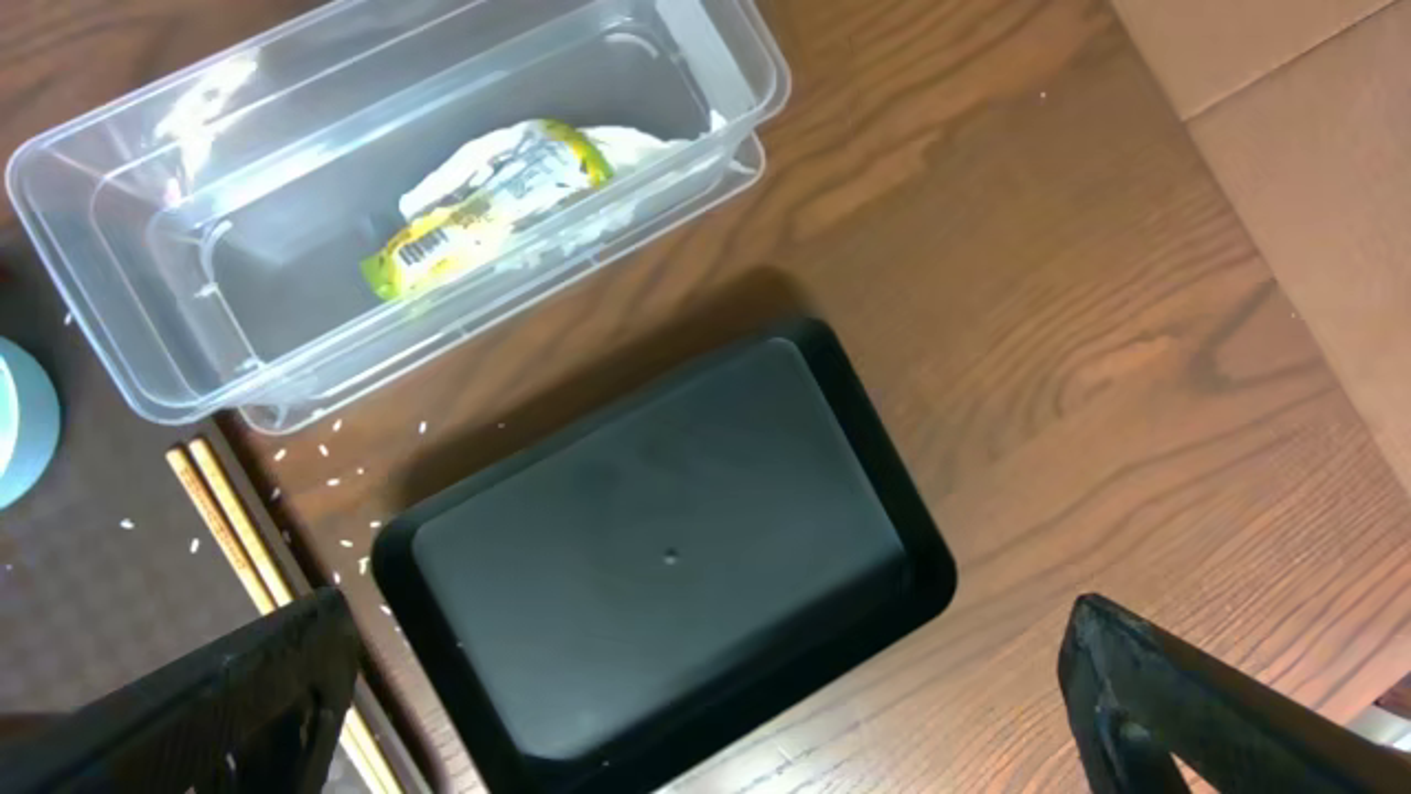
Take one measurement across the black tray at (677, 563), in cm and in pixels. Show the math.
True size ≈ 27.8 cm
Edge pixels: (440, 696), (897, 456)
Size in the image = sqrt((897 - 440)^2 + (696 - 456)^2) = 516 px
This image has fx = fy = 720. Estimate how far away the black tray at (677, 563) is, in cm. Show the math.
Distance from the camera = focal length * true size / size in the image = 720 * 27.8 / 516 = 38.8 cm
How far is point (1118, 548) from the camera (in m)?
0.45
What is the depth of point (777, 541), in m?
0.42
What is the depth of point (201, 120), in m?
0.33
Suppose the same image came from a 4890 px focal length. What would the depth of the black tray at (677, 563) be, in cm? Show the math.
Distance from the camera = focal length * true size / size in the image = 4890 * 27.8 / 516 = 263.5 cm
